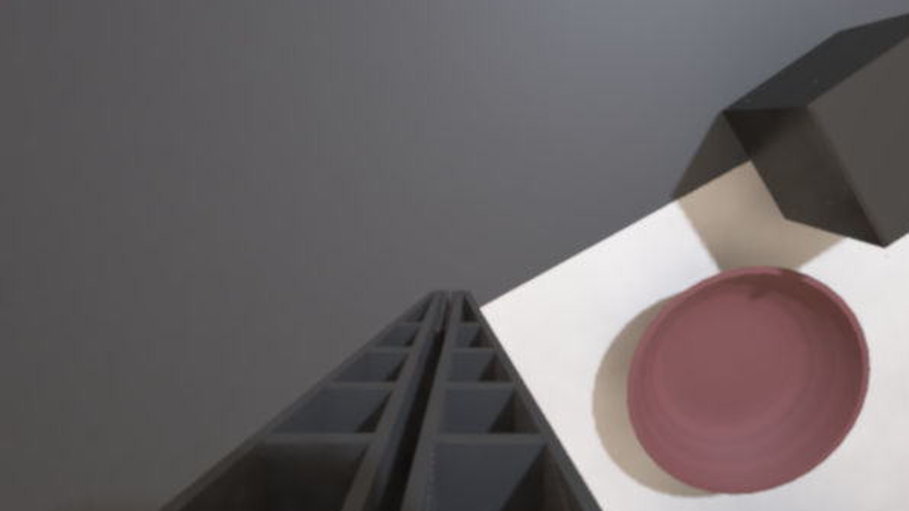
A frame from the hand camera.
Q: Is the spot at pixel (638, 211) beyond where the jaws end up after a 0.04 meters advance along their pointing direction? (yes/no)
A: Yes.
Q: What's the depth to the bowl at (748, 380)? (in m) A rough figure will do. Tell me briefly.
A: About 0.22 meters from the camera.
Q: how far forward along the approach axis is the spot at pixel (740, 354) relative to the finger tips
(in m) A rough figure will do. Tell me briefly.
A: 0.08 meters more.
